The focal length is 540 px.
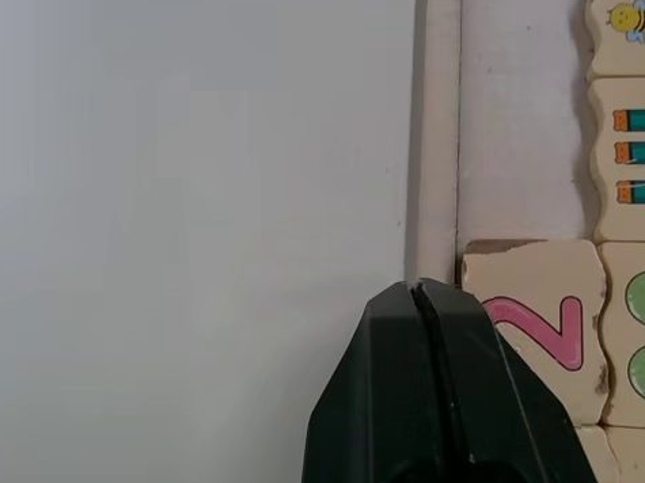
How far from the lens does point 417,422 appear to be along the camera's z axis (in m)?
0.061

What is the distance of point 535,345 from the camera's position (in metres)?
0.101

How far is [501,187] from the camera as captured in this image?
0.111m

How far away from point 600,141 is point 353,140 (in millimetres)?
53

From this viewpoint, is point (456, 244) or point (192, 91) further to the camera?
point (192, 91)

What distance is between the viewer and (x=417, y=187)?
0.116 meters

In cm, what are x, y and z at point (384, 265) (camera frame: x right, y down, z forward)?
(1.3, 0.5, 11.4)

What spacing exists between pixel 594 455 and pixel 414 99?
82mm

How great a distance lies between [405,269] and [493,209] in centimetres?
2.2

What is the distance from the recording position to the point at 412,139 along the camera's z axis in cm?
11.9

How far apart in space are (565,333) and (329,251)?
0.051 meters

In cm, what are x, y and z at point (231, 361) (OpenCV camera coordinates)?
(-2.0, 2.6, 11.7)

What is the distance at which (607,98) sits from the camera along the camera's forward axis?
0.359 ft

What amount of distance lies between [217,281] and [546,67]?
87 millimetres

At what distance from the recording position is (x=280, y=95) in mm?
129

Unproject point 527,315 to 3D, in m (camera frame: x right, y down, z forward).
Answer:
(0.040, 0.015, 0.103)

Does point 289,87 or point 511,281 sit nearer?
point 511,281

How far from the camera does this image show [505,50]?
11.8 centimetres

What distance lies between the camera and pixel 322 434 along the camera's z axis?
6.4 centimetres

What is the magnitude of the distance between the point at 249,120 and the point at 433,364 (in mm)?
81
